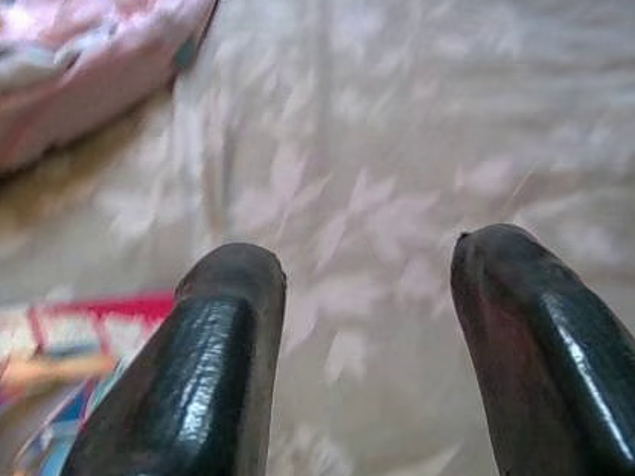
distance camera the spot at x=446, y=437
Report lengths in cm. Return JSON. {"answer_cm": 31.3}
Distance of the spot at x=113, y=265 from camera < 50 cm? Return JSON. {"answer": true}
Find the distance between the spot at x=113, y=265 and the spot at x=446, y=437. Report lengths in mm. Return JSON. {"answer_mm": 213}
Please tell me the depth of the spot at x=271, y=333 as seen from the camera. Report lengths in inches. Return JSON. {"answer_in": 3.4}
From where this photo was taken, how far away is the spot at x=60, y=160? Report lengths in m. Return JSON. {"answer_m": 0.410}
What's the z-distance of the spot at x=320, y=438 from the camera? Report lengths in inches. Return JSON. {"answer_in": 12.3}
